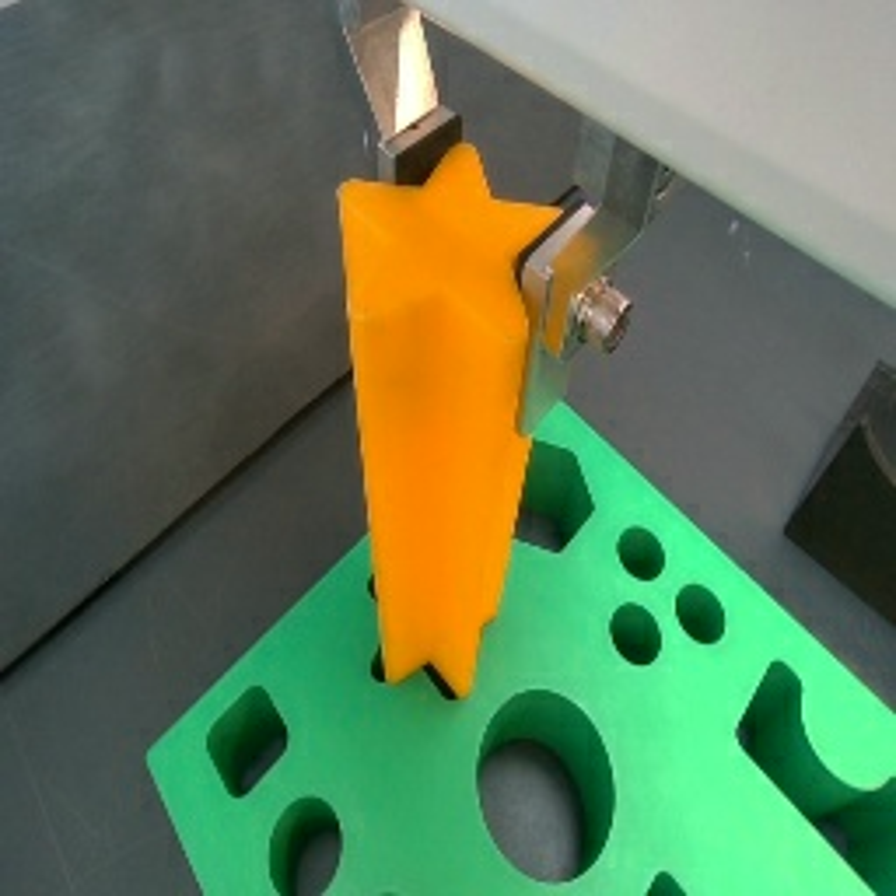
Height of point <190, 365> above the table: 45 mm
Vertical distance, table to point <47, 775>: 0 mm
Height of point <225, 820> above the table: 49 mm
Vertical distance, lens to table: 275 mm
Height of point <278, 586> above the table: 0 mm
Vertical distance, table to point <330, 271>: 40 mm
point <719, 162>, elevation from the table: 239 mm
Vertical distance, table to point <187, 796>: 49 mm
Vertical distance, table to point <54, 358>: 76 mm
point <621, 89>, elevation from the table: 241 mm
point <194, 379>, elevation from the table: 40 mm
